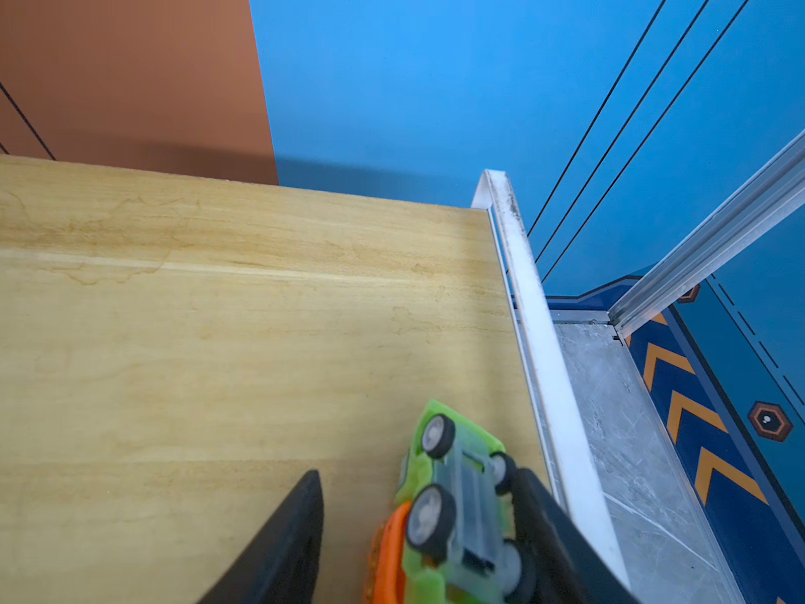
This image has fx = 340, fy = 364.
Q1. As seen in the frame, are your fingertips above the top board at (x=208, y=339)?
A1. no

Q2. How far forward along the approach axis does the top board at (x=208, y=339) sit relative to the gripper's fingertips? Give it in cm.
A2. approx. 4.4 centimetres

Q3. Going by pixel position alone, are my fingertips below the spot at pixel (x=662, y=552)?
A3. no

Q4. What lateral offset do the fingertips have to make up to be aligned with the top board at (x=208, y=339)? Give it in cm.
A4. 7.6 centimetres to the left

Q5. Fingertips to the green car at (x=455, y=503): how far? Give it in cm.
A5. approx. 2.2 centimetres

